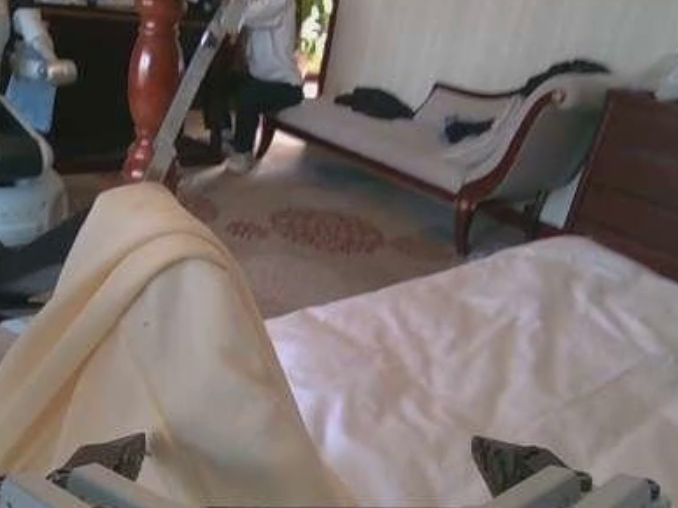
point (41, 44) camera depth: 8.5 feet
estimated 3D distance, point (41, 44) to point (102, 13): 2.4 feet
viewer distance to point (156, 41): 3.2 feet
farther from lens, point (102, 13) or point (563, 317): point (102, 13)
depth of point (472, 156): 11.2 feet
